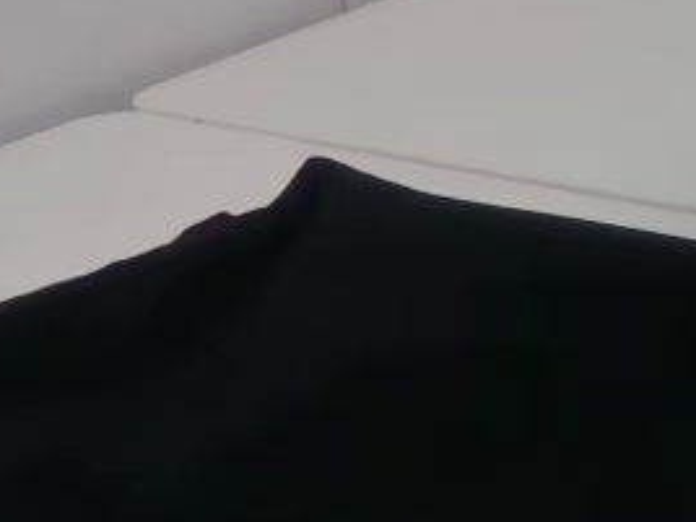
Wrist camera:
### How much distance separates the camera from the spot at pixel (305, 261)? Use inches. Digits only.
22.4

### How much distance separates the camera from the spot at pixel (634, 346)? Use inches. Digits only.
18.4

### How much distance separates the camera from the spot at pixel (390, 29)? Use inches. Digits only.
35.9

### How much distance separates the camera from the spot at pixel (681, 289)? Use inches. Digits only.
19.6

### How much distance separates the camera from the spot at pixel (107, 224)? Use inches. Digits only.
26.3

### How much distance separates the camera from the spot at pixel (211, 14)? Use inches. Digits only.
36.1

